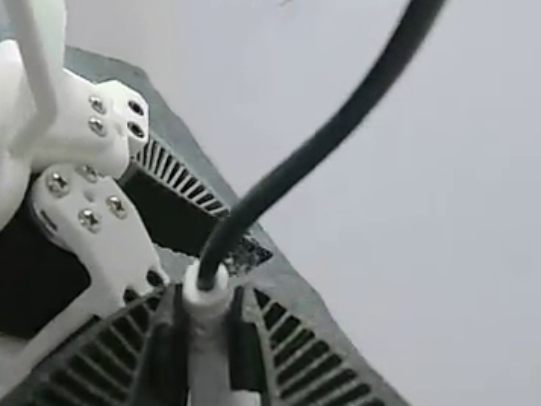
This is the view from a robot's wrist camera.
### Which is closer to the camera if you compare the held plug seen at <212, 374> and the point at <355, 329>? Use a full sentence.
Between the held plug seen at <212, 374> and the point at <355, 329>, the lens is nearest to the held plug seen at <212, 374>.

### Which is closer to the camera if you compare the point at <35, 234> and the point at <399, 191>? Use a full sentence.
Between the point at <35, 234> and the point at <399, 191>, the lens is nearest to the point at <35, 234>.

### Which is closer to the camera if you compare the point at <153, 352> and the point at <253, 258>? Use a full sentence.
Between the point at <153, 352> and the point at <253, 258>, the lens is nearest to the point at <153, 352>.

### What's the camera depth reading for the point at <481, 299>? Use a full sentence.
From the look of it, the point at <481, 299> is 53.9 cm from the camera.

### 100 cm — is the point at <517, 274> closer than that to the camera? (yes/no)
Yes

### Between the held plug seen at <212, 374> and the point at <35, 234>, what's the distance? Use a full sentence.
The estimated distance from the point at <35, 234> to the held plug seen at <212, 374> is 4.9 cm.

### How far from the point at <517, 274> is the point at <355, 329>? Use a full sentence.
The point at <517, 274> lies at a distance from the point at <355, 329> of about 15.2 cm.

